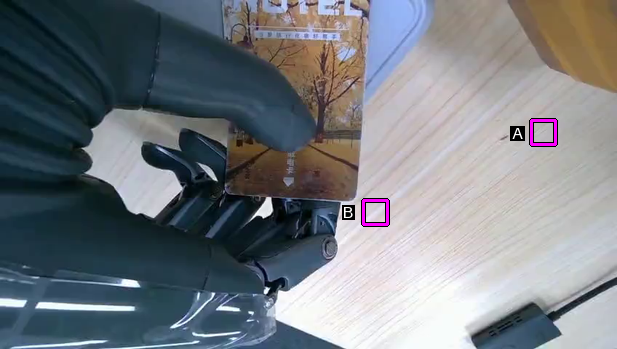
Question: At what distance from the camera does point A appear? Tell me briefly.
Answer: Roughly 187 mm.

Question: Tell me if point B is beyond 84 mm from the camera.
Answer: Yes.

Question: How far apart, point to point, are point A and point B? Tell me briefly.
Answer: I'd say 112 mm.

